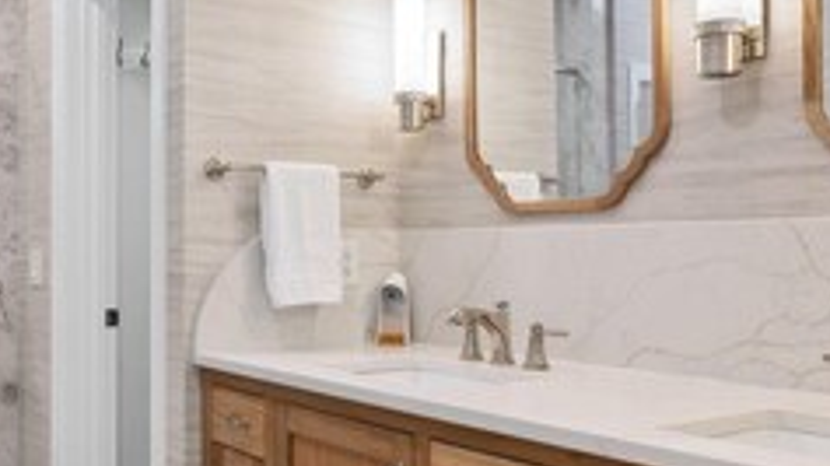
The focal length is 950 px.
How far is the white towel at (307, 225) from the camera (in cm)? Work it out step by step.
Endpoints: (297, 161), (303, 307)
Actual span ~ 35.4 cm
Apparent span = sqrt((303 - 297)**2 + (307 - 161)**2) = 146 px
Distance = focal length * actual span / apparent span = 950 * 35.4 / 146 = 230.3 cm
